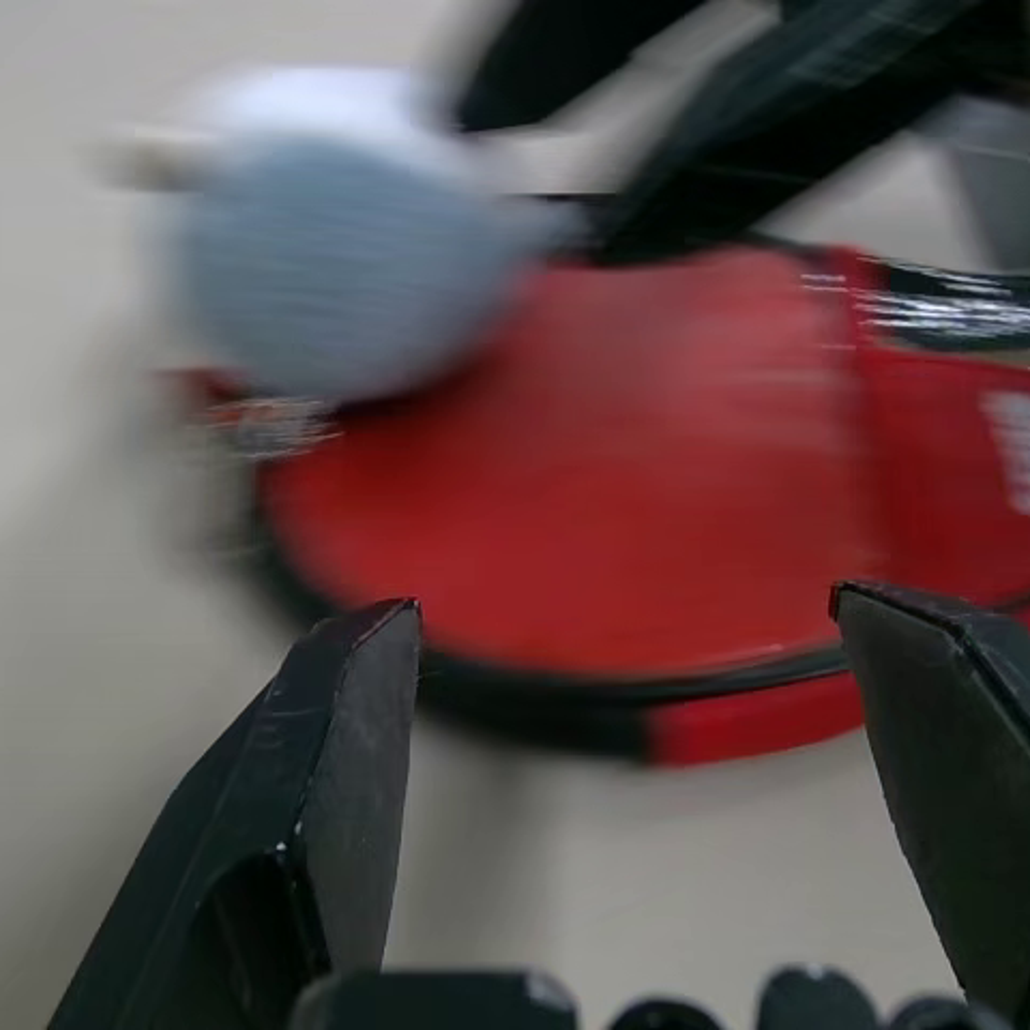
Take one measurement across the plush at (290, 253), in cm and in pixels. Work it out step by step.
Physical size ≈ 6.6 cm
Edges: (205, 346), (432, 100)
Size in the image = √((432 − 205)² + (346 − 100)²) = 335 px
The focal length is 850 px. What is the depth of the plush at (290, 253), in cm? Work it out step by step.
Depth = focal length × physical size ÷ size in the image = 850 × 6.6 ÷ 335 = 16.7 cm
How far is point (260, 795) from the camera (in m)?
0.06
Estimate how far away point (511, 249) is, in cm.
17.3
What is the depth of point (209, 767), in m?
0.07
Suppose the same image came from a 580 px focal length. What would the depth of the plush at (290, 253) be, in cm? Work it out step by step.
Depth = focal length × physical size ÷ size in the image = 580 × 6.6 ÷ 335 = 11.4 cm
